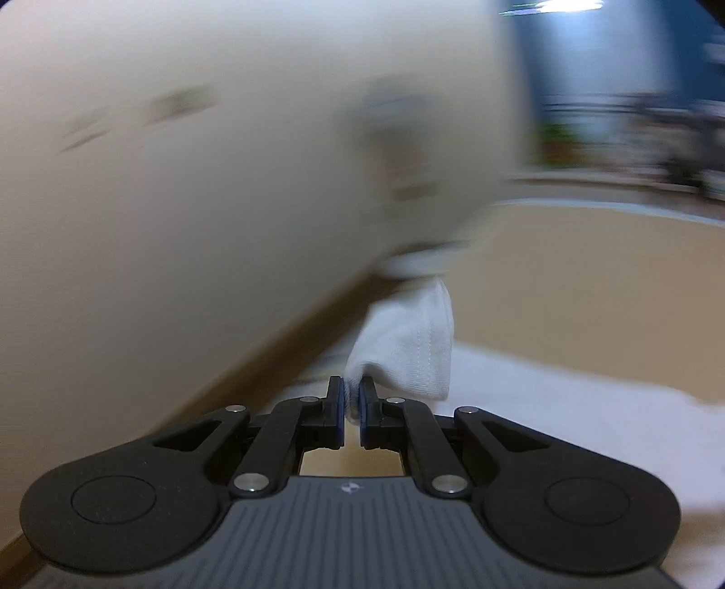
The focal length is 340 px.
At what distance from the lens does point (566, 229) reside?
1.985ft

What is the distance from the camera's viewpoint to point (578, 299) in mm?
383

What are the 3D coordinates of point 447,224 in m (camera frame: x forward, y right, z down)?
(1.933, 0.534, -0.454)

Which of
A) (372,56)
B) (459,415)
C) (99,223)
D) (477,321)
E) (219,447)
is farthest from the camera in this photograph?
(372,56)

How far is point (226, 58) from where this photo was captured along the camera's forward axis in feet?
3.423

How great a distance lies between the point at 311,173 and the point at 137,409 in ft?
4.137

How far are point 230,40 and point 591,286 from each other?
1.515 metres

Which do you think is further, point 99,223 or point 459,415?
point 99,223

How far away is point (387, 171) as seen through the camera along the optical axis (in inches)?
72.72

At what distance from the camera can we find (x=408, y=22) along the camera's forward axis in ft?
4.735

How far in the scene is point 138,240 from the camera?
3.230 feet

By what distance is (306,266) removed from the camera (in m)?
1.549

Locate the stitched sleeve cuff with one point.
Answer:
[415,349]

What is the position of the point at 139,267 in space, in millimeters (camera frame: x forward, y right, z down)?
(998, -763, -117)

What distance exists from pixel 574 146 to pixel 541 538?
2.217 meters

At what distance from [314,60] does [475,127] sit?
928 mm

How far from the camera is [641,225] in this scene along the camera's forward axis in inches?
21.65

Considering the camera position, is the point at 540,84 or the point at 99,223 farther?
the point at 540,84

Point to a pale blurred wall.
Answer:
(204,158)
